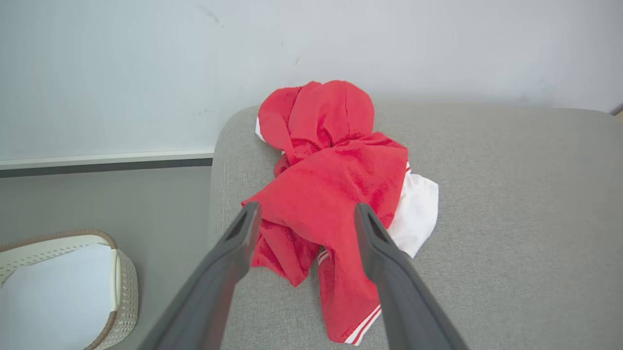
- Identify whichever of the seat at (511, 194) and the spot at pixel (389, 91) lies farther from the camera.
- the spot at pixel (389, 91)
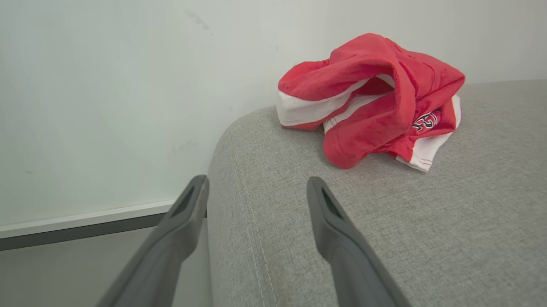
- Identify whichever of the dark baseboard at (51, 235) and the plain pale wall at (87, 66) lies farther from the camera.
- the dark baseboard
